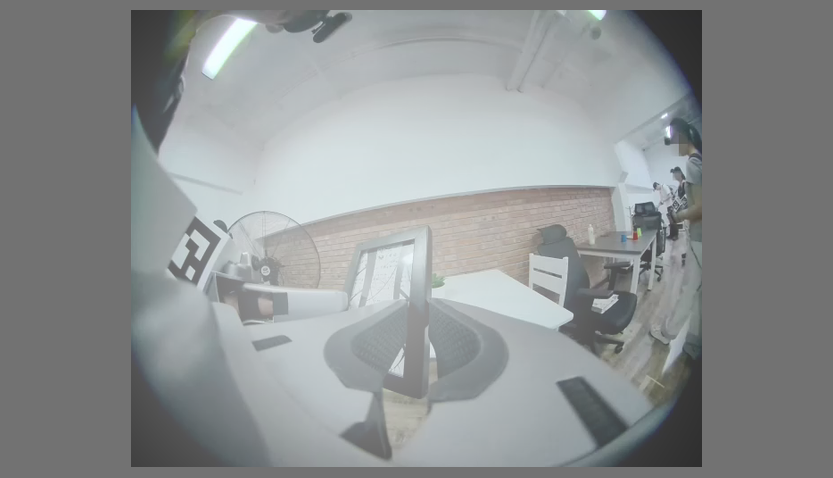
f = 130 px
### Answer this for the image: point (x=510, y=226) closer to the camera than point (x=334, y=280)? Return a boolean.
true

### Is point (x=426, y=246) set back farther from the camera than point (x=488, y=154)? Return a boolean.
false

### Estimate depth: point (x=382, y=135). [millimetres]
1101 millimeters

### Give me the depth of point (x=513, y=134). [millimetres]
974 millimeters

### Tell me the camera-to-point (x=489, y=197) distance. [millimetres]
1124 millimeters

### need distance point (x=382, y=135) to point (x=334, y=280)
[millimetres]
1541 millimeters

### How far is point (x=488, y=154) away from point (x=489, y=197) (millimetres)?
392 millimeters

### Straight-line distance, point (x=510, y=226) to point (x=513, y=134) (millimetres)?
921 millimeters

